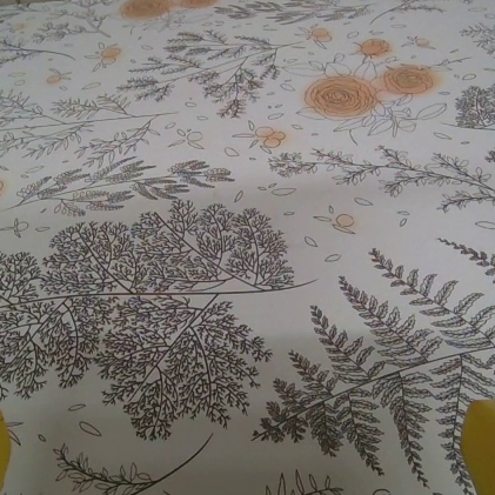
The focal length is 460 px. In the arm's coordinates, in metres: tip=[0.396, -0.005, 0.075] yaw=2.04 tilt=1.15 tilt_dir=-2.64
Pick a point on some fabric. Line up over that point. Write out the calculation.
Fabric: at (233, 235)
Where the gripper would land: (247, 493)
Error right in the image ≈ -0.002 m
Error up in the image ≈ 0.102 m
Image right, in the arm's axes = (cos(yaw), sin(yaw)) = (cos(2.04), sin(2.04)) = (-0.452, 0.892)
Image up, in the arm's axes = (-sin(yaw), cos(yaw)) = (-0.892, -0.452)
Move = error right × image right + error up × image up = -0.002 × (-0.452, 0.892) + 0.102 × (-0.892, -0.452) = (-0.090, -0.048) m
Target = tip + move = (0.396, -0.005) + (-0.090, -0.048) = (0.306, -0.053) m
Length of the move = √((-0.090)² + (-0.048)²) = 0.102 m
Lined up before the move (within 0.02 m)? 0.102 ≥ 0.02, so no
